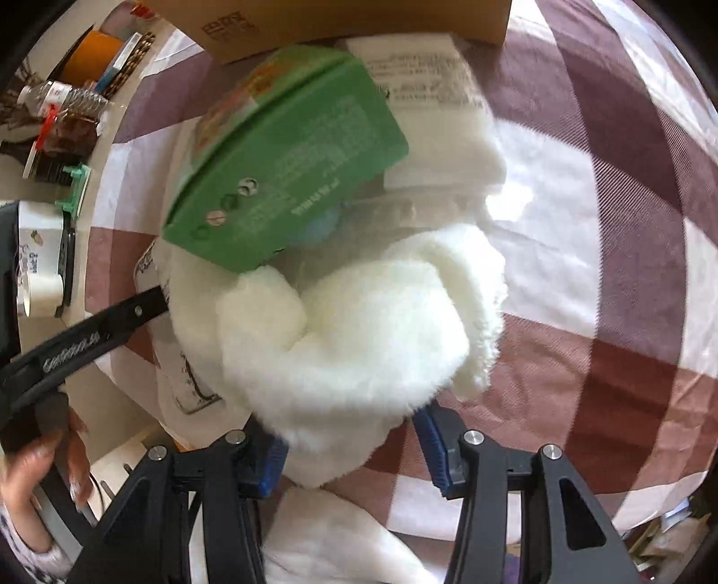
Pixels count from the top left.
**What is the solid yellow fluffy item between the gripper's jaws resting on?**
The fluffy item is white, not yellow, and it's over a checked tablecloth.

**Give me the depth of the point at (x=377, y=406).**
It's roughly 82 mm from the lens.

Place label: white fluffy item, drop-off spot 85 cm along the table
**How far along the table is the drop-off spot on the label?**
85 cm

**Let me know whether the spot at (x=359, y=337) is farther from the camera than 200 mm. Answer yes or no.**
no

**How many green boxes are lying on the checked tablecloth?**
One

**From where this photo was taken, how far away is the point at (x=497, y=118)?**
Somewhere near 117 mm.

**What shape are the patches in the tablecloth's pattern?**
Roughly square or rectangular checks

